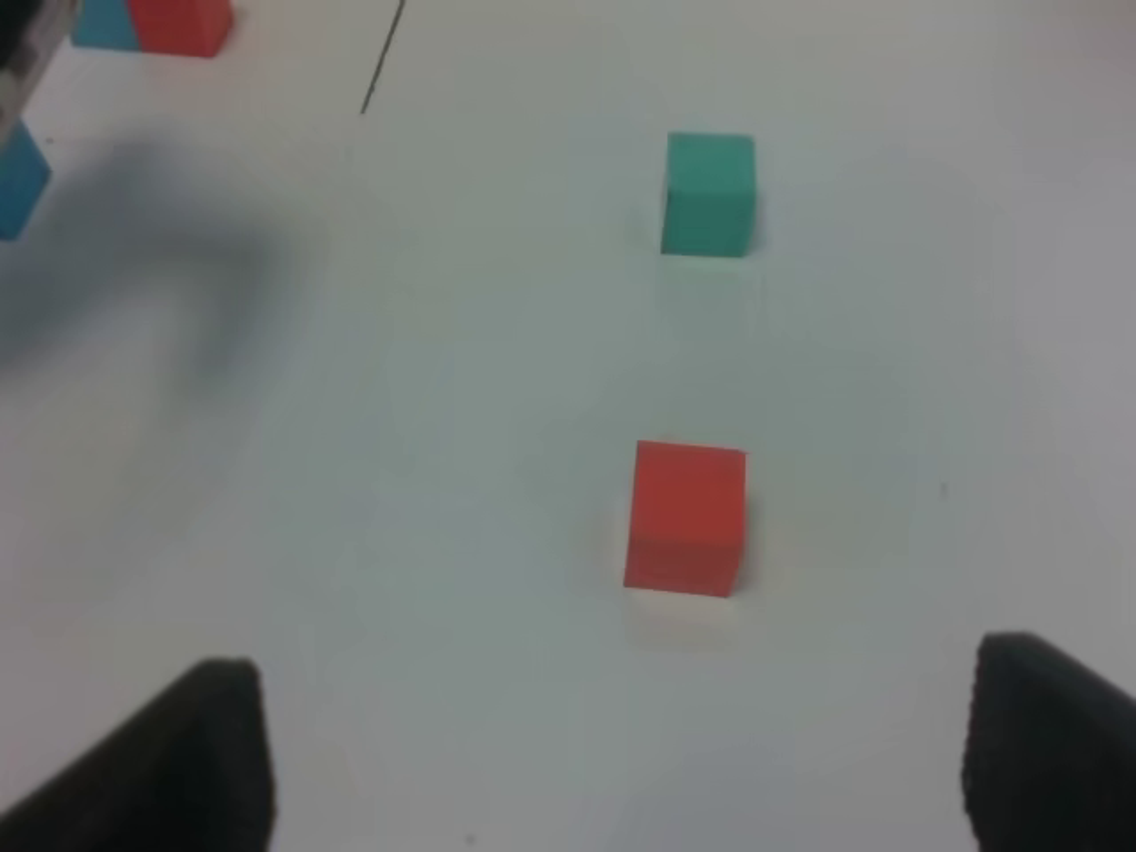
How much length does the red block at pixel (687, 501) have? -> 54 mm
Teleop here, how wide is the red block at pixel (687, 501) so I can set the jaws? -> 39 mm
What width must the gripper clear to close on the teal block at pixel (712, 167)? -> 40 mm
The blue block at pixel (93, 31) and the red block at pixel (687, 501): which one is nearer to the camera? -> the red block
